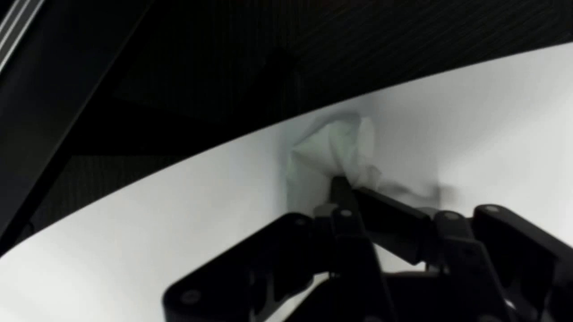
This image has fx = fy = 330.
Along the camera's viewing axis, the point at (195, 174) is 7.2 in out.
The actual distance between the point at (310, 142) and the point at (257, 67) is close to 31.4 in.
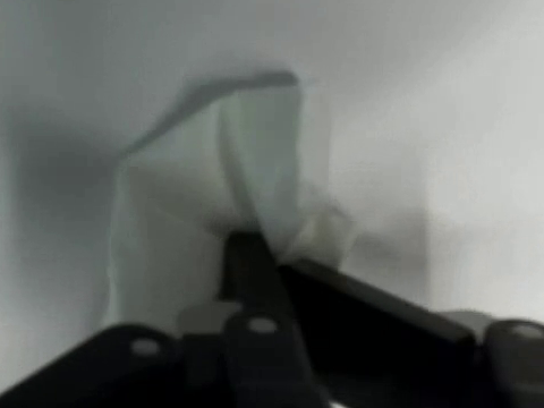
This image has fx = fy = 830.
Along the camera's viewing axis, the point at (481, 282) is 7.6 in out.
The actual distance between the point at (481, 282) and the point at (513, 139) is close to 1.2 in.
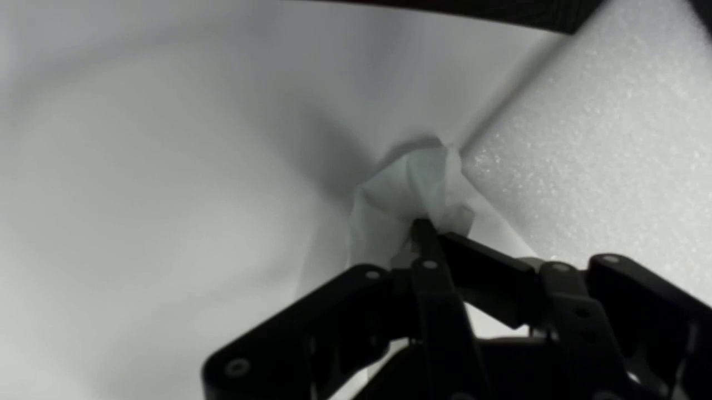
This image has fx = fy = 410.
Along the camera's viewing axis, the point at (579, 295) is 4.3 in out.
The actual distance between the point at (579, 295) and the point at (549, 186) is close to 3.4 in.
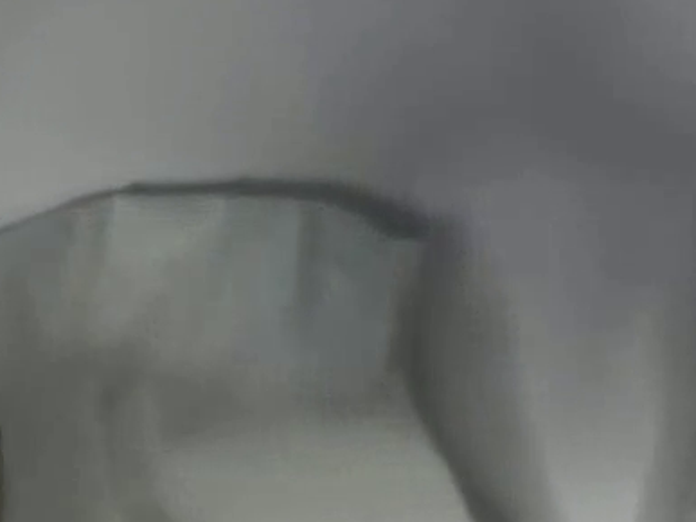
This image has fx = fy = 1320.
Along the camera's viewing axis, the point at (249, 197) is 7.2 in out.
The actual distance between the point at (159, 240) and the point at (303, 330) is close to 0.9 in.
